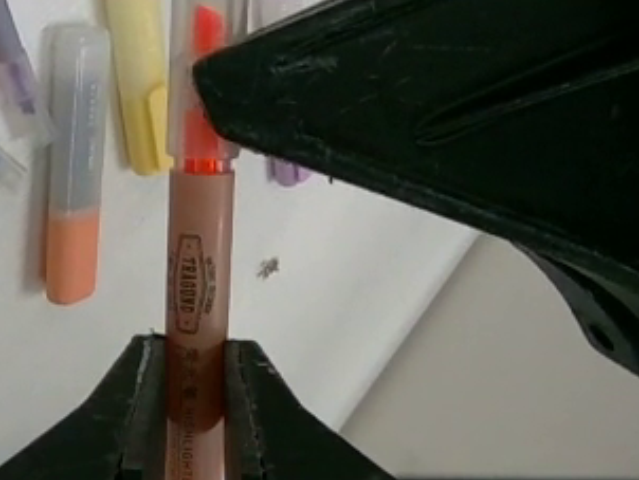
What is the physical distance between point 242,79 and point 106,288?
28.1 centimetres

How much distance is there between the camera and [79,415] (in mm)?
101

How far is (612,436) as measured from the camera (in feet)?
2.237

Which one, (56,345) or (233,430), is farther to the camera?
(56,345)

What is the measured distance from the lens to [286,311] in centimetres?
55.2

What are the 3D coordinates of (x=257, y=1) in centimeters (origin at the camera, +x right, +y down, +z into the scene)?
(-3.0, -11.3, 39.5)

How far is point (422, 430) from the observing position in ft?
2.332

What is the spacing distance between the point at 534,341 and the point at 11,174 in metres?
0.532

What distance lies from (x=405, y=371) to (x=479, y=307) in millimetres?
88

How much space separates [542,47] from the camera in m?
0.131

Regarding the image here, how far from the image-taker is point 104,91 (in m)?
0.321

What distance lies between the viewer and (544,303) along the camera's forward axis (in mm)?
755

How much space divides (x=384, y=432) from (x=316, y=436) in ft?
2.087

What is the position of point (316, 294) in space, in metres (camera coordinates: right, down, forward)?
(-0.003, 0.038, 0.578)

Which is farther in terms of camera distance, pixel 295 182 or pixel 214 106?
pixel 295 182

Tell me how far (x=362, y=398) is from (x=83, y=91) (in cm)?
48.4

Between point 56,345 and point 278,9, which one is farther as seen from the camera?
point 278,9

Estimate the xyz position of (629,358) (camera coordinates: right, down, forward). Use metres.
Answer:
(0.064, 0.025, 0.186)

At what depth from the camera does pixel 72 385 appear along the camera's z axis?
1.303 ft

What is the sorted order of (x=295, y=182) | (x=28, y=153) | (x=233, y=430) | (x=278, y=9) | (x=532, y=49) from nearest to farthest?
(x=233, y=430) → (x=532, y=49) → (x=28, y=153) → (x=278, y=9) → (x=295, y=182)

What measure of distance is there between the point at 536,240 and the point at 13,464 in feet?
0.288

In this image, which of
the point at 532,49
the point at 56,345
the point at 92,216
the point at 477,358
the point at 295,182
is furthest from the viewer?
the point at 477,358

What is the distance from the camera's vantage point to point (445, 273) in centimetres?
77.2
